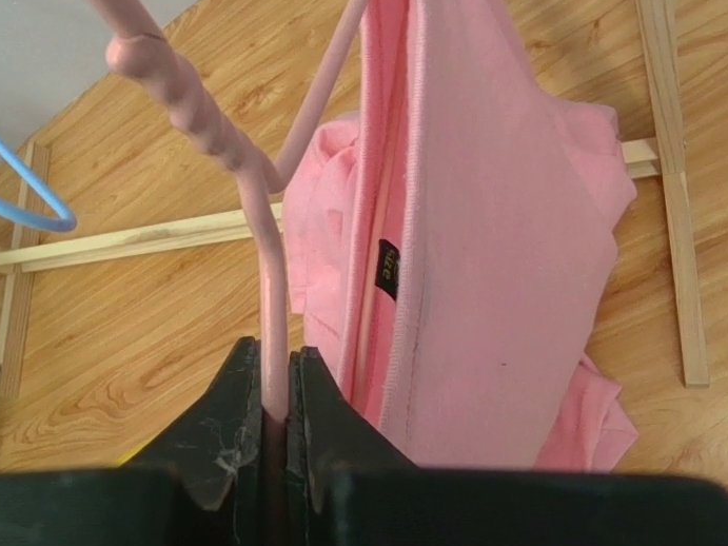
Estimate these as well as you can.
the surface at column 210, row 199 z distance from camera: 59.9 cm
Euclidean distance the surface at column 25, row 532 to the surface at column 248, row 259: 53.9 cm
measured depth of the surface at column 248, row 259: 56.3 cm
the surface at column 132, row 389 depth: 58.2 cm
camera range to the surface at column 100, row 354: 60.9 cm
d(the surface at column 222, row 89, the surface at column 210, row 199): 11.0 cm
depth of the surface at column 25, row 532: 3.1 cm
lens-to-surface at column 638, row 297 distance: 43.5 cm
